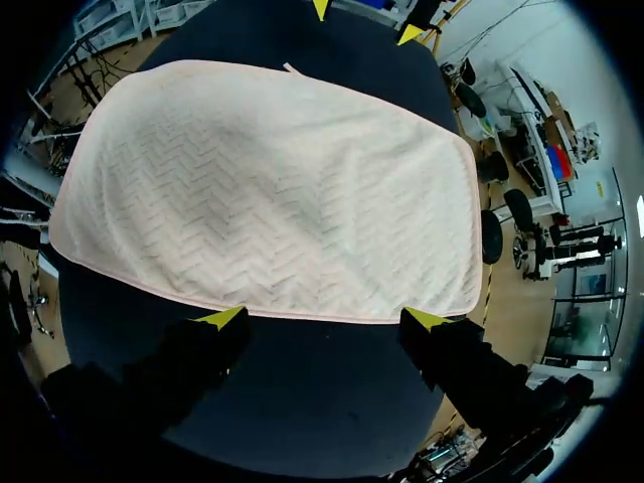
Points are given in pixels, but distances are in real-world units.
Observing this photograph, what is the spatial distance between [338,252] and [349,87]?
26.9cm

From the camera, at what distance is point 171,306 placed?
18.3 cm

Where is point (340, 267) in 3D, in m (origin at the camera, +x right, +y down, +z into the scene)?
(0.015, 0.031, 0.236)

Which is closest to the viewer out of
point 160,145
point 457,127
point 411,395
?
point 160,145

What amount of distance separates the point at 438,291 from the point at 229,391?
0.311 m

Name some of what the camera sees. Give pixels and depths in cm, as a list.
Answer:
- towel (273, 192): 22.8 cm

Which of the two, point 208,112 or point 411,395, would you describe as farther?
point 411,395

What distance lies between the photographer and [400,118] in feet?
0.953

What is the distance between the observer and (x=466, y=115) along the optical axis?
1374mm

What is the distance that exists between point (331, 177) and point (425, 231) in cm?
14.9

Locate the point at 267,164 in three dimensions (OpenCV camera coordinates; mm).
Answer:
(-70, -88, 230)

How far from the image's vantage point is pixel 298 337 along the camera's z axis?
0.719 ft

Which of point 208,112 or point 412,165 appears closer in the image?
point 208,112

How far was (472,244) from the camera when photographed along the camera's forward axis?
30.4 cm

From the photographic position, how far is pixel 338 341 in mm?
230

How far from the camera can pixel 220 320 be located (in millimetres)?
84

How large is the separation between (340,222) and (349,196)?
35 millimetres

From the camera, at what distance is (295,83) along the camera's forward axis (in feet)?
0.831
